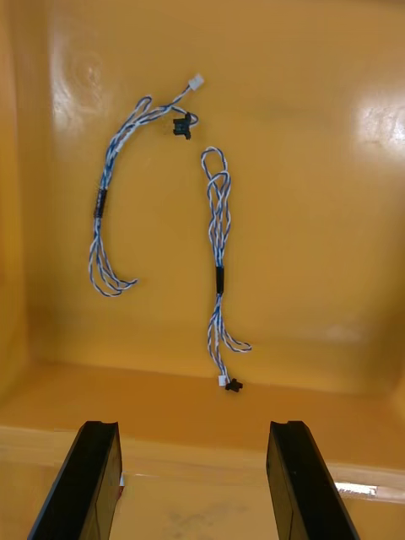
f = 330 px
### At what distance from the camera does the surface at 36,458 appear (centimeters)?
22.0 centimeters

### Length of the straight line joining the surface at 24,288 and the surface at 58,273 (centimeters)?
3.0 centimeters

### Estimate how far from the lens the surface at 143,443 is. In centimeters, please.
21.5 centimeters

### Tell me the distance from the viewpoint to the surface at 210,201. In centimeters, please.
21.9 centimeters

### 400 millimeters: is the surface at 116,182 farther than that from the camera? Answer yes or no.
no

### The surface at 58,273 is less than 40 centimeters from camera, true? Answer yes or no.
yes

